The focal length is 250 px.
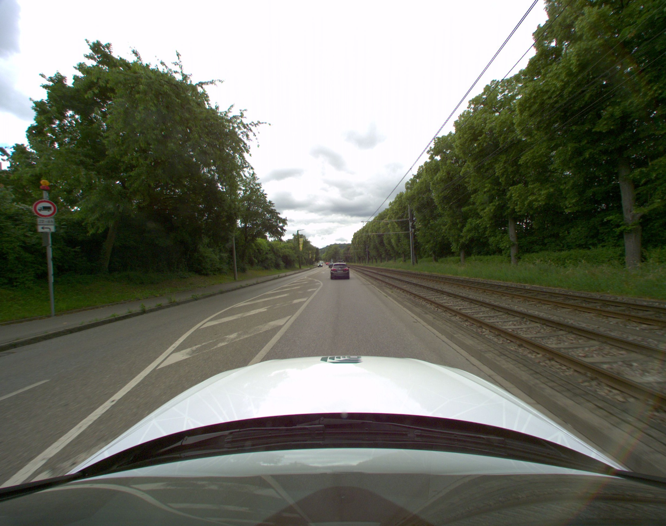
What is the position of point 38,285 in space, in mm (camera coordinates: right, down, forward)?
(-12331, 965, 10264)

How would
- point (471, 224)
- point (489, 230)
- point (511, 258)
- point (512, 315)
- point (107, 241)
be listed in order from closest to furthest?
point (512, 315)
point (107, 241)
point (511, 258)
point (489, 230)
point (471, 224)

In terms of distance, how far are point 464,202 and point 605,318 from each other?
22.7 meters

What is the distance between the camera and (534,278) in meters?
12.4

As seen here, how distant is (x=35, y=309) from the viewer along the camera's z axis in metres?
8.63

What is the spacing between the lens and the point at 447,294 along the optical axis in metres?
11.1

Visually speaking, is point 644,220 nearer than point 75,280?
No

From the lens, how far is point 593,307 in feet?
22.4

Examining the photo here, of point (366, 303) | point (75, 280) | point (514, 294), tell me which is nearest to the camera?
point (366, 303)

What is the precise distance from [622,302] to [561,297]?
79.6 inches

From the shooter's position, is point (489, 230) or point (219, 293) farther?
point (489, 230)

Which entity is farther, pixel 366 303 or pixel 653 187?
pixel 653 187

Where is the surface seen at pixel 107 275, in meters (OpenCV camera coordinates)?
(-12.76, 0.76, 13.81)

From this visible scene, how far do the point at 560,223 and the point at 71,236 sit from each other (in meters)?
29.4

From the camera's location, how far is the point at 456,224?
2714 cm

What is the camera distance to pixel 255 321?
666cm

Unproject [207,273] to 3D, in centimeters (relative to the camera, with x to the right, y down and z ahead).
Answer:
(-1188, 112, 2272)

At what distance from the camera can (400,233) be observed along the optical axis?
4290 cm

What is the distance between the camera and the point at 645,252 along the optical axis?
38.6 ft

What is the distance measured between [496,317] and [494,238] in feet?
57.6

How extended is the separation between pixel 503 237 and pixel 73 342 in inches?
1017

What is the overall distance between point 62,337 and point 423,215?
1388 inches

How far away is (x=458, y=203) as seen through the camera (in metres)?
26.3
